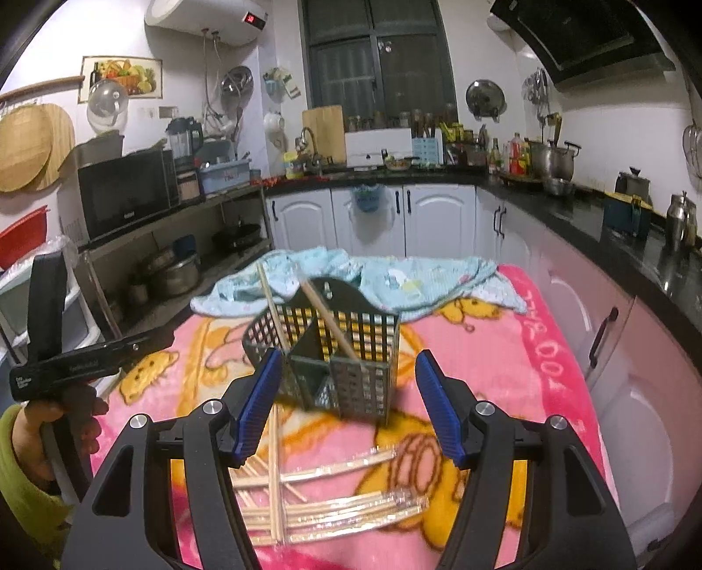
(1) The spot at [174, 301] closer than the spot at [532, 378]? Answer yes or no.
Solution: No
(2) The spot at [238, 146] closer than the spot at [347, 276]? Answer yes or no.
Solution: No
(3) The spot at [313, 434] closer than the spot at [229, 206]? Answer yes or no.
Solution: Yes
